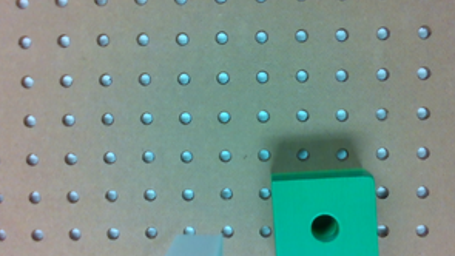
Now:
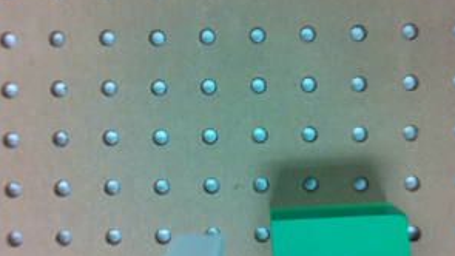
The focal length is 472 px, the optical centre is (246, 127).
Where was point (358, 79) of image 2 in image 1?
[341, 71]
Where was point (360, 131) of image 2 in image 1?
[342, 113]
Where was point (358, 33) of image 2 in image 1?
[342, 34]
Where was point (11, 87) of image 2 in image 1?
[67, 78]
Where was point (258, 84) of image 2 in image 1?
[262, 75]
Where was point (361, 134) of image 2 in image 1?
[343, 115]
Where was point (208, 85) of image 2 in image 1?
[223, 77]
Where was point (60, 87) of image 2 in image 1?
[107, 78]
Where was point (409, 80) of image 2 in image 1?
[382, 73]
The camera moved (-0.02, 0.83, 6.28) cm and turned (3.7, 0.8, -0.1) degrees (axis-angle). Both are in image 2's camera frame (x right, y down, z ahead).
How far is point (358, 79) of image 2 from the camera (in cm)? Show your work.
In image 1: (341, 71)
Lens distortion: small
Without the rotation = (341, 71) rotated by (-3.7, -0.8, 0.1) degrees = (334, 102)
Disparity in x = 334 − 358 = -24 px
Pixels from centre = 334 − 246 = 88 px
Depth = (focal length × move right − pixels from centre × move ahead) / disparity = (472 × (-0.02) − 88 × 6.28) / (-24) = (-9.44 − 552.64) / (-24) = -562.08 / (-24) = 23.4 cm
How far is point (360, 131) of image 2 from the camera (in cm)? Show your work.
In image 1: (342, 113)
Lens distortion: small
Without the rotation = (342, 113) rotated by (-3.7, -0.8, 0.1) degrees = (335, 144)
Disparity in x = 335 − 360 = -25 px
Pixels from centre = 335 − 246 = 89 px
Depth = (focal length × move right − pixels from centre × move ahead) / disparity = (472 × (-0.02) − 89 × 6.28) / (-25) = (-9.44 − 558.92) / (-25) = -568.36 / (-25) = 22.7 cm
